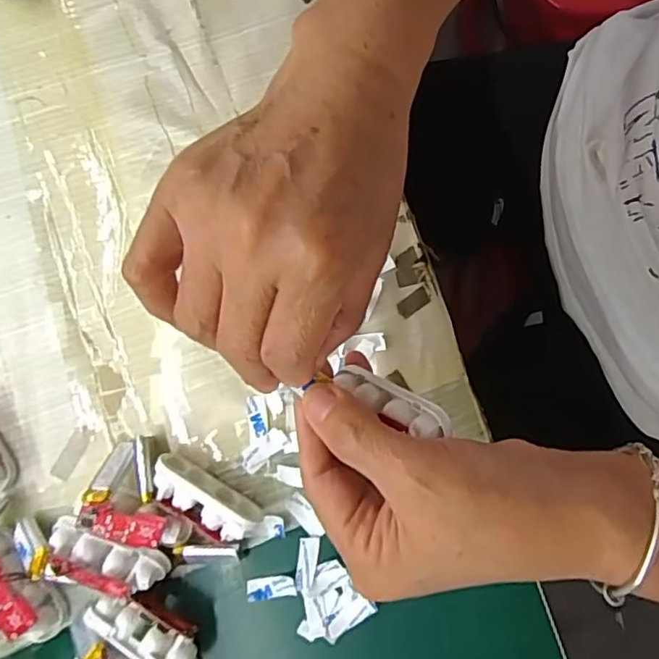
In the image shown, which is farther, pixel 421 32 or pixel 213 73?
pixel 213 73

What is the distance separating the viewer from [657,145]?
0.270m

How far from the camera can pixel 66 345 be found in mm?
375

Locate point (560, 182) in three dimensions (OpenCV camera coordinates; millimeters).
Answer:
(174, -111, 399)

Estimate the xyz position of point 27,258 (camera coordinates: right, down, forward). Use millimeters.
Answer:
(-171, -47, 379)

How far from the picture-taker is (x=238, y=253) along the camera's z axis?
0.201m

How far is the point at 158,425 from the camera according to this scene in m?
0.367

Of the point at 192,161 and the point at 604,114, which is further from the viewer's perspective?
the point at 604,114

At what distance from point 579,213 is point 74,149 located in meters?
0.332

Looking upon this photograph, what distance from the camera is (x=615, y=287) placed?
0.370m

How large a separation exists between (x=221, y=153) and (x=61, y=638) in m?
0.295

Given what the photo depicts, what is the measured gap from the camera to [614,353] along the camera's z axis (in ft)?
1.328

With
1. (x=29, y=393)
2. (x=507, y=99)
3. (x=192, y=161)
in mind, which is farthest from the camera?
(x=507, y=99)

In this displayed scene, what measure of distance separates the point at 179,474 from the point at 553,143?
0.340 meters

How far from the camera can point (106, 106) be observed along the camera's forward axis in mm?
374

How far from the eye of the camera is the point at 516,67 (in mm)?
638

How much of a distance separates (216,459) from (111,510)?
54 millimetres

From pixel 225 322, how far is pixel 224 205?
0.044 meters

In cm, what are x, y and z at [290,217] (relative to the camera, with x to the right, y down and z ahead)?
(-1.1, -3.8, 19.1)

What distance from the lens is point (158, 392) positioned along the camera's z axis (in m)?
0.366

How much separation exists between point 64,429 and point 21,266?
0.098 metres

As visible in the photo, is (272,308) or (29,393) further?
(29,393)

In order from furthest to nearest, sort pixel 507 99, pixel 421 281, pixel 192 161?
pixel 507 99 > pixel 421 281 > pixel 192 161
